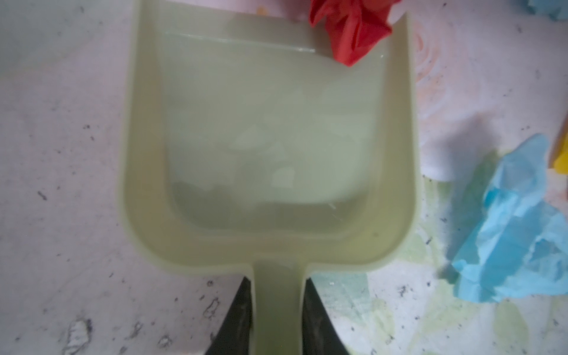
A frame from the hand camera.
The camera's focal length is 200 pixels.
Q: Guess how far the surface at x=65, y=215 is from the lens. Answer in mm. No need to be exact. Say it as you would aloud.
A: eighty-nine millimetres
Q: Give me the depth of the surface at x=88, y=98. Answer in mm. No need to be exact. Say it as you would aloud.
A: ninety-two millimetres
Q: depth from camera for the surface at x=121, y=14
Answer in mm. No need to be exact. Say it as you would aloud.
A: ninety-five millimetres
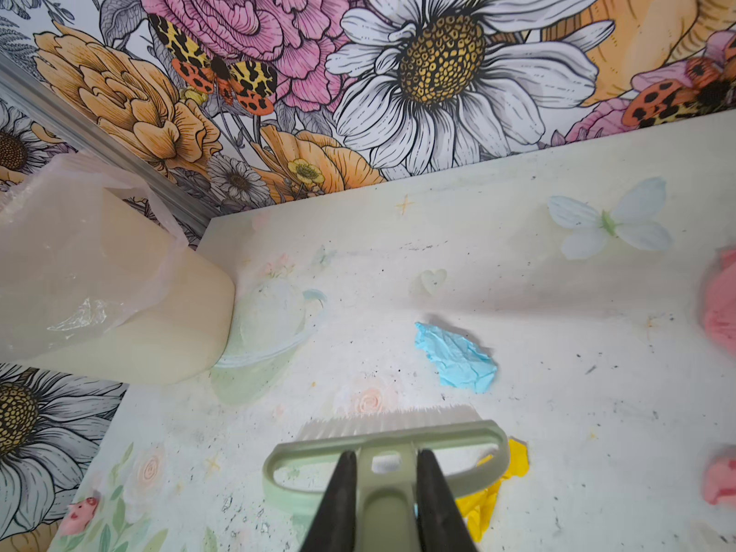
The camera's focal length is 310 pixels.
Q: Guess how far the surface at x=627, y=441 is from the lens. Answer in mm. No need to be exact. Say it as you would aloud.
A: two hundred twenty millimetres
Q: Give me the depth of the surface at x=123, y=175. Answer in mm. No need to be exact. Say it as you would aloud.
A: four hundred thirteen millimetres
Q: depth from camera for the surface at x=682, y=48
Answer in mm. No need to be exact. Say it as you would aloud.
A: two hundred eighty-one millimetres
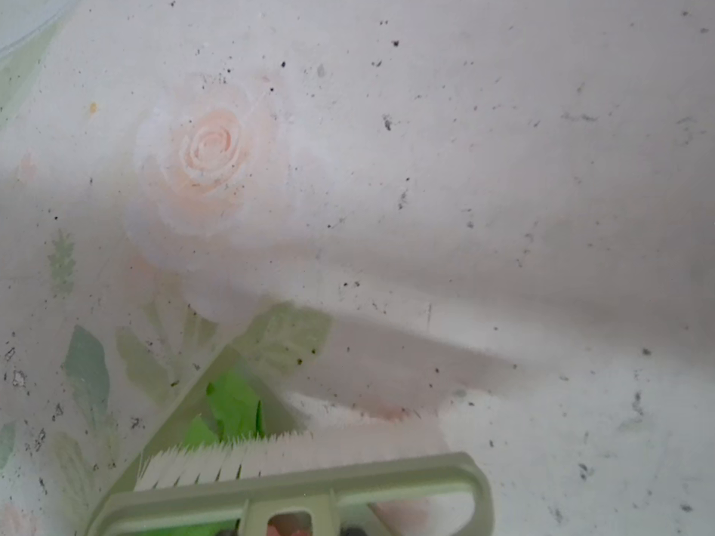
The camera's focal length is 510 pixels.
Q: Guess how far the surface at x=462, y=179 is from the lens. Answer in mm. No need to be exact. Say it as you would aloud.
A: one hundred ninety-six millimetres
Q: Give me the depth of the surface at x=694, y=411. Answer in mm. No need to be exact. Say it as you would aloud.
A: one hundred sixty-eight millimetres
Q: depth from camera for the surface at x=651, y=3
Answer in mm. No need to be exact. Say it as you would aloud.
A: one hundred eighty-two millimetres
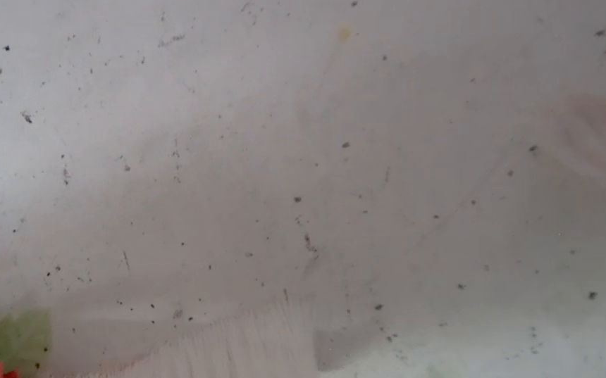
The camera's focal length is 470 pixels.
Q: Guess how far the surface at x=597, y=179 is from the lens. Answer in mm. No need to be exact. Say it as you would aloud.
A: one hundred seventy-five millimetres
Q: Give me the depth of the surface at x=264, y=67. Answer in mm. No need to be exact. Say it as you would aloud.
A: one hundred eighty-four millimetres
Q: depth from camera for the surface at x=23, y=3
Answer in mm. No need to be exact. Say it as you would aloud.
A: one hundred ninety-one millimetres
